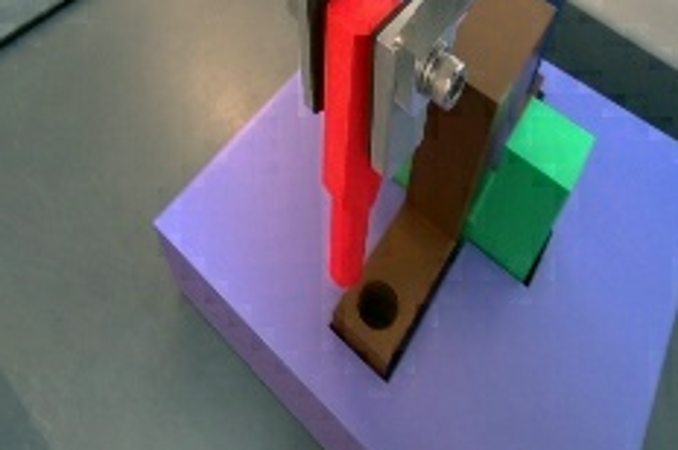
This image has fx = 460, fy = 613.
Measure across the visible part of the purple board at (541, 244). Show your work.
Real size ≈ 24.2 cm
Opposite edges: (326, 444), (661, 135)
Apparent size = √((661 - 326)² + (444 - 135)²) = 456 px
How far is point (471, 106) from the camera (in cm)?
17.8
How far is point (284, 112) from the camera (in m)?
0.274
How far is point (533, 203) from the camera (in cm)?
20.0
